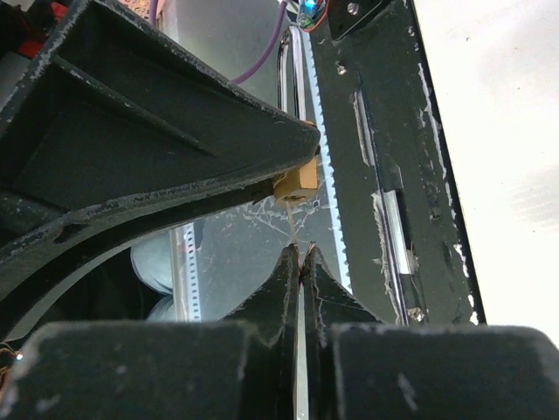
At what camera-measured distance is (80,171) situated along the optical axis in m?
0.111

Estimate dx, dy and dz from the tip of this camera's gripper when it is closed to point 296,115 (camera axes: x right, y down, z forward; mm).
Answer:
(-2, -57, 11)

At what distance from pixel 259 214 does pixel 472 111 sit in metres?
0.282

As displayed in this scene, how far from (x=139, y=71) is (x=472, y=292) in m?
0.245

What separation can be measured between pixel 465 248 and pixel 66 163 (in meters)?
0.247

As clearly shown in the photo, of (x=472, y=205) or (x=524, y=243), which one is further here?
(x=472, y=205)

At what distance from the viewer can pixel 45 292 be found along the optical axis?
0.133m

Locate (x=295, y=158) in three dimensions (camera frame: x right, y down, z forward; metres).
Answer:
(0.006, -0.017, 0.128)

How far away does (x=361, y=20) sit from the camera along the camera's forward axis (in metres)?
0.336

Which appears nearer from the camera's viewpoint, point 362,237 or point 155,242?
point 362,237

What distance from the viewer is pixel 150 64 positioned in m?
0.122

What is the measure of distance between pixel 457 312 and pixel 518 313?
0.137 feet

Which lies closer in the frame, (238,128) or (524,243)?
(238,128)

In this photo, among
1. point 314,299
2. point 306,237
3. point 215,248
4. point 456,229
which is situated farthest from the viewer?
point 215,248

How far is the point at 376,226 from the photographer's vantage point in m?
0.321

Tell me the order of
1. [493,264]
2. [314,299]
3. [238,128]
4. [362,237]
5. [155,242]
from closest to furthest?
[314,299] → [238,128] → [493,264] → [362,237] → [155,242]

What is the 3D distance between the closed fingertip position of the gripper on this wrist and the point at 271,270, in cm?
31.2

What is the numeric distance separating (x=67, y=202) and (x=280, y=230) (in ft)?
1.109

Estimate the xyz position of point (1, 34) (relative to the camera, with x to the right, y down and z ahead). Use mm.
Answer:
(-73, -46, 104)

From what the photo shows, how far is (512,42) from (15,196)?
0.278m

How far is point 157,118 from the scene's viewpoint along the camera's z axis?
4.47 inches

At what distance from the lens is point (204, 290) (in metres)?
0.611

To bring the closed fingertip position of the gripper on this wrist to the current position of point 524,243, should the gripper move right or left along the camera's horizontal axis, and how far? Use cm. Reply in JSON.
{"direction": "right", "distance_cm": 14.6}

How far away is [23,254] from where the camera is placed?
0.311ft

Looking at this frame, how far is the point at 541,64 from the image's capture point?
22.1 cm

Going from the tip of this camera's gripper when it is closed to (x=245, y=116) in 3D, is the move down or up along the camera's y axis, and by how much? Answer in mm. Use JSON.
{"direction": "up", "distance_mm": 48}

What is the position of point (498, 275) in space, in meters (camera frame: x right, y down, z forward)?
(0.146, 0.043, 0.240)
